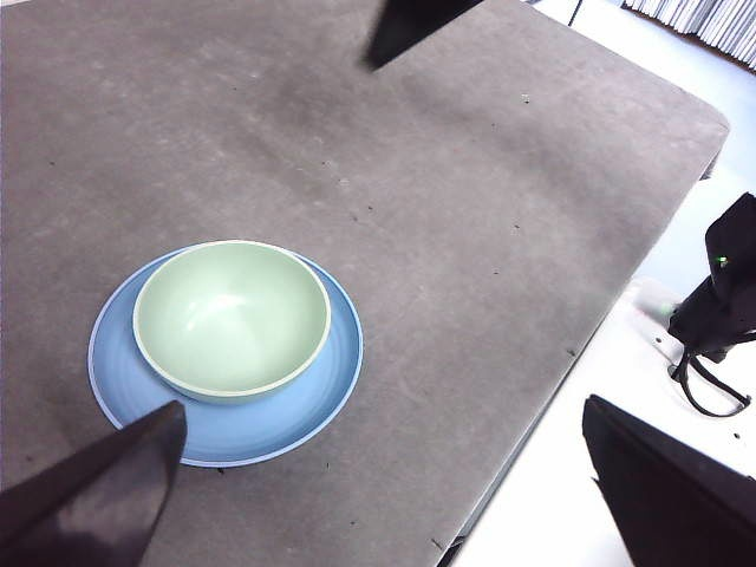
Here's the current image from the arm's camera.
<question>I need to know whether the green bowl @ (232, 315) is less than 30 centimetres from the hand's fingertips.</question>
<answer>No.</answer>
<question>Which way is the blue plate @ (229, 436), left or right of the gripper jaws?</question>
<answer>Should be left.</answer>
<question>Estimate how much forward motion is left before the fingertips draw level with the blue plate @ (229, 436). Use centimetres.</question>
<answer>Around 21.8 centimetres to go.</answer>
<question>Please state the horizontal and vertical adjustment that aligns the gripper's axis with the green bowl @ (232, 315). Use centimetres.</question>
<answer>Go 13.2 centimetres left and 11.3 centimetres down.</answer>
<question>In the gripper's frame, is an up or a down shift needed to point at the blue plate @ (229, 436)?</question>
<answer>Shift down.</answer>
